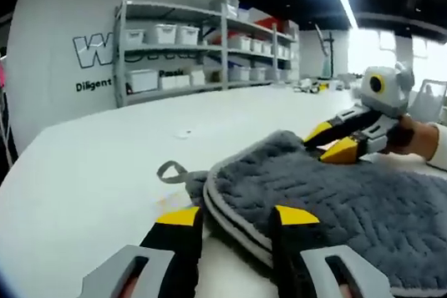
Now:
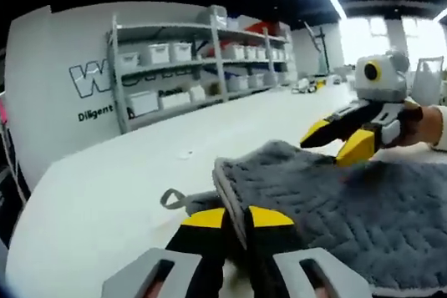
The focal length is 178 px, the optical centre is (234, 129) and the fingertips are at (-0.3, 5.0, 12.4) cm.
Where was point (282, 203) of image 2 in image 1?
[290, 195]
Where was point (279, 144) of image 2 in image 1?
[286, 135]
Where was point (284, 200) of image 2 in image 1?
[292, 192]
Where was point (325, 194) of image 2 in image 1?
[332, 187]
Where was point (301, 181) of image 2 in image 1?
[307, 173]
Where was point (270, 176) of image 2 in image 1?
[276, 169]
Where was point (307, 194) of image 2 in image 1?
[314, 185]
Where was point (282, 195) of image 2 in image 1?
[290, 187]
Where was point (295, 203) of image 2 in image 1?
[303, 194]
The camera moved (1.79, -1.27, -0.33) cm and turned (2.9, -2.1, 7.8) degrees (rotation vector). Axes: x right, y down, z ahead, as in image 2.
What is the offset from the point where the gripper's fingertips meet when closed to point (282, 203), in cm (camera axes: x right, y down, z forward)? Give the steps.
Same point in image 1: (290, 195)
Lens distortion: small
Without the rotation = (290, 195) rotated by (-2.9, 2.1, -7.8) degrees = (308, 197)
Disparity in x = 308 - 282 = 26 px
Pixels from centre = 308 - 234 = 74 px
Depth = (focal length * move right - pixels from centre * move ahead) / disparity = (178 * 1.79 - 74 * (-0.33)) / 26 = (318.62 - (-24.42)) / 26 = 343.04 / 26 = 13.2 cm
Right of the camera: about 3.9 cm
Down from the camera: about 6.0 cm
From the fingertips = (right, down, depth) - fingertips = (3.9, 6.0, 13.2) - (-0.3, 5.0, 12.4) = (4.2, 1.0, 0.8) cm
Would closing now pinch that exact spot? maybe
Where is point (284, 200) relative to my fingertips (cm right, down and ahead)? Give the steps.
Same point in image 1: (292, 192)
Lens distortion: small
Without the rotation = (292, 192) rotated by (-2.9, 2.1, -7.8) degrees = (309, 194)
Disparity in x = 309 - 284 = 25 px
Pixels from centre = 309 - 234 = 75 px
Depth = (focal length * move right - pixels from centre * move ahead) / disparity = (178 * 1.79 - 75 * (-0.33)) / 25 = (318.62 - (-24.75)) / 25 = 343.37 / 25 = 13.7 cm
Right of the camera: about 4.2 cm
Down from the camera: about 6.0 cm
From the fingertips = (right, down, depth) - fingertips = (4.2, 6.0, 13.7) - (-0.3, 5.0, 12.4) = (4.5, 1.0, 1.3) cm
Would closing now pinch that exact spot? maybe
